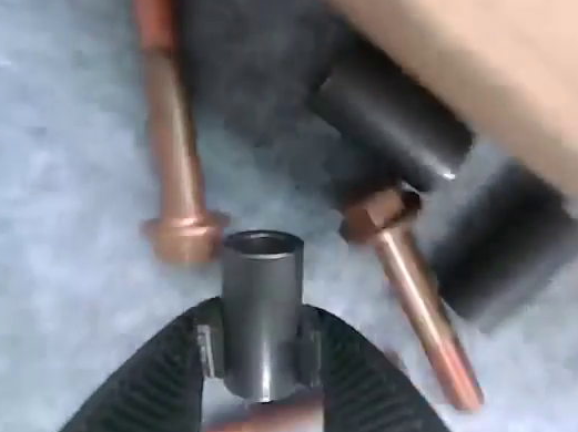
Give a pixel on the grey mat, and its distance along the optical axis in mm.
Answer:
[47, 294], 144 mm

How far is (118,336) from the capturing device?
14.6 centimetres

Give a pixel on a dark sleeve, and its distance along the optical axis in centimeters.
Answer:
(262, 277), 10.8 centimeters

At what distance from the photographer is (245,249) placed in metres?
0.11

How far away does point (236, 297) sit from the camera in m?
0.11

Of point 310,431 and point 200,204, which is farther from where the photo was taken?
point 310,431

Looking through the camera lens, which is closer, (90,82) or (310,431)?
(90,82)

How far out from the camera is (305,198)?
129 mm

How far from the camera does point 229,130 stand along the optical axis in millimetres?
125

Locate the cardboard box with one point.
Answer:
[534, 61]

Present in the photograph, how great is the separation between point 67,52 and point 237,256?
0.06 m

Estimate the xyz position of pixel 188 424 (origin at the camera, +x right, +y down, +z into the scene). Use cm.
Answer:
(-1.8, 3.7, 8.9)

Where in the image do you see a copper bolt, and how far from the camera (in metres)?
(174,140), 0.122 metres

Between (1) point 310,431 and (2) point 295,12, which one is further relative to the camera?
(1) point 310,431

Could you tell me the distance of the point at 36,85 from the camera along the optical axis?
0.412 ft

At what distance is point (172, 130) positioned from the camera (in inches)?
4.79

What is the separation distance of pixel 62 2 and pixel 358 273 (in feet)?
0.32

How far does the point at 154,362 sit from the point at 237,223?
1.71 inches

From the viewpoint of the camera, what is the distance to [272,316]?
0.363 feet

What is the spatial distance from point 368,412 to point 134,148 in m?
0.08

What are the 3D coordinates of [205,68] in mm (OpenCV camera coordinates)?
(-20, -35, 121)
